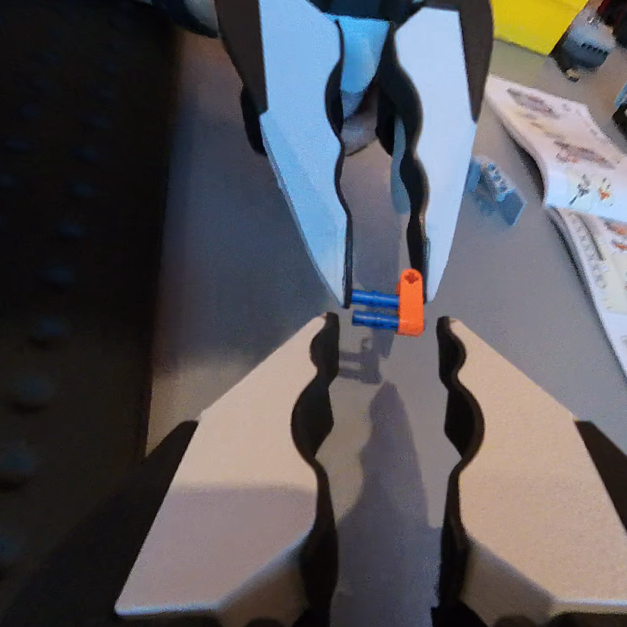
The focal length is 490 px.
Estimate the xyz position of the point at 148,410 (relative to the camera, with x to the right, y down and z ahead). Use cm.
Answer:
(-5.1, 3.3, 16.8)

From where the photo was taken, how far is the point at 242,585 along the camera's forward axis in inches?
2.53

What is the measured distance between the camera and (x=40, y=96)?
233mm

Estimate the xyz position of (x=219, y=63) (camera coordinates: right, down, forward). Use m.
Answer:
(-0.052, -0.147, 0.328)

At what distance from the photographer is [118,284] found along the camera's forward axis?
0.599 feet

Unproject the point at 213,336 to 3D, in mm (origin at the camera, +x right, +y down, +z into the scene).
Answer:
(-37, 11, 202)

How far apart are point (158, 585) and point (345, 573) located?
0.104 meters

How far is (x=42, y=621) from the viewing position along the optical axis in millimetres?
64

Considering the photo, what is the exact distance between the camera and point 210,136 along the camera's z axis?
282mm

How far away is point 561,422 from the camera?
0.085 m

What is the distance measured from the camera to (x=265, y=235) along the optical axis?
0.245 meters

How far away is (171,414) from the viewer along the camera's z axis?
17.6 cm

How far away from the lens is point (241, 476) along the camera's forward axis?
0.083 metres
